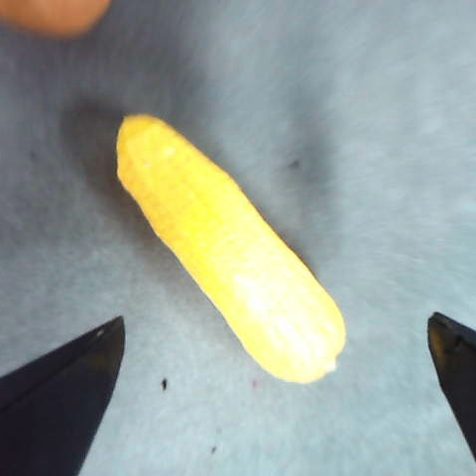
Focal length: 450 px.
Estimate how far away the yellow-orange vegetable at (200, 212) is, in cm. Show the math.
Actual size ≈ 13.7 cm
Edges: (125, 119), (327, 371)
Apparent size = √((327 - 125)² + (371 - 119)²) = 323 px
Distance = focal length × actual size / apparent size = 450 × 13.7 / 323 = 19.1 cm
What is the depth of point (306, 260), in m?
0.237
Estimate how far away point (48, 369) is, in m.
0.097
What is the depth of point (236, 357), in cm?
21.8
